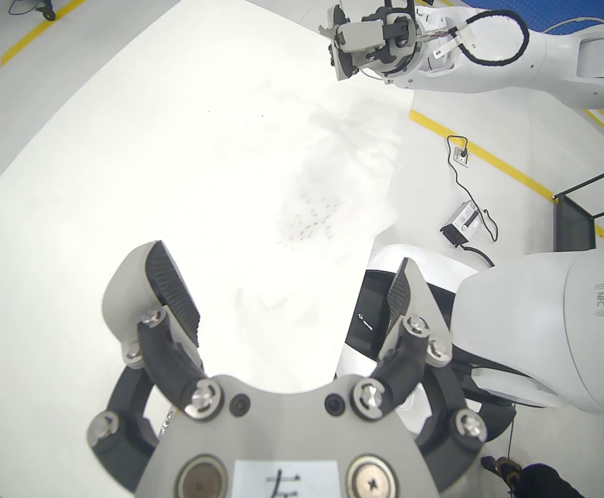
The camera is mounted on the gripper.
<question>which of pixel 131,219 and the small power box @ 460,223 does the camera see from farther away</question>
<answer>small power box @ 460,223</answer>
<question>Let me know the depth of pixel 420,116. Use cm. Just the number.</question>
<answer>149.4</answer>
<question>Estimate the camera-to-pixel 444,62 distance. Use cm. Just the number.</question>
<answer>30.2</answer>
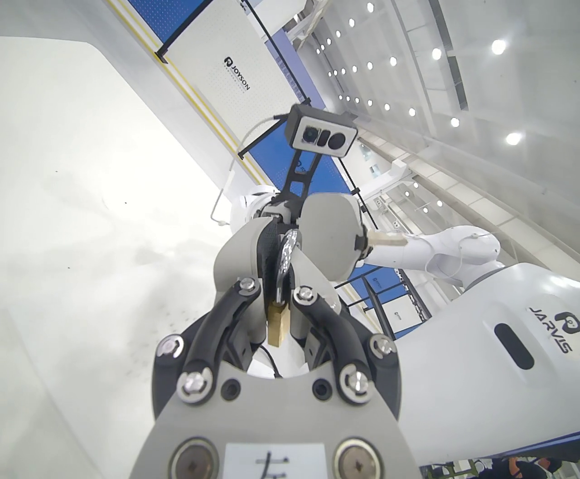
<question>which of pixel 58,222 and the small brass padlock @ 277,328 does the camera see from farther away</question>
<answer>pixel 58,222</answer>
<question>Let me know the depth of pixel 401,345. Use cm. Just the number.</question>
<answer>44.0</answer>
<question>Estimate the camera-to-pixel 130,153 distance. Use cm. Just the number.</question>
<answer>41.1</answer>
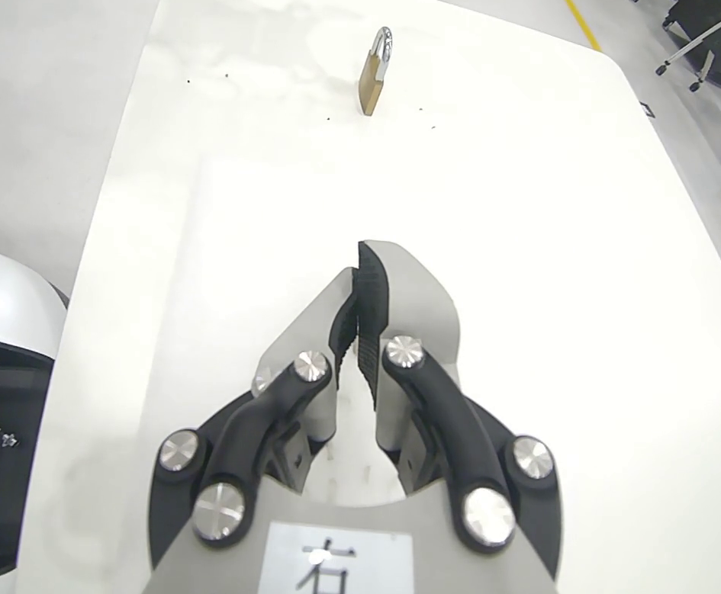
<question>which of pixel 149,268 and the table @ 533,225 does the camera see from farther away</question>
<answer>table @ 533,225</answer>
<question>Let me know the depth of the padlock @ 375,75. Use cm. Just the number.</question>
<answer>28.7</answer>
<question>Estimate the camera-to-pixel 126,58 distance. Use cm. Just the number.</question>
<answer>108.2</answer>
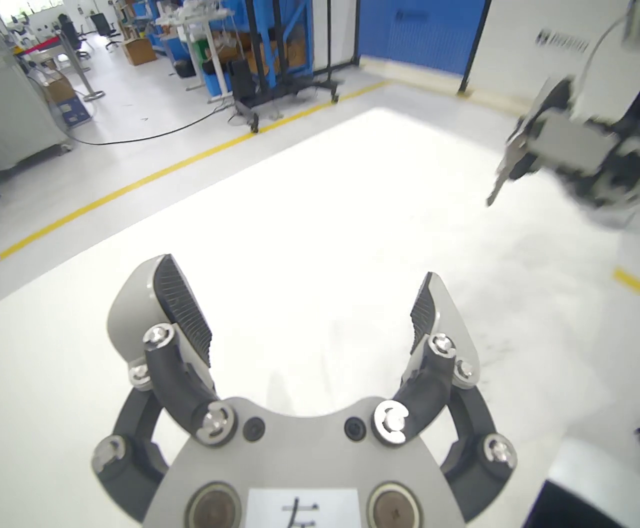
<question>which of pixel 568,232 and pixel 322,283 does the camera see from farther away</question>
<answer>pixel 568,232</answer>
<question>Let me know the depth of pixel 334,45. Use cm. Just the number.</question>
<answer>276.2</answer>
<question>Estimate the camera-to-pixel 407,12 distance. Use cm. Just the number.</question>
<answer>230.0</answer>
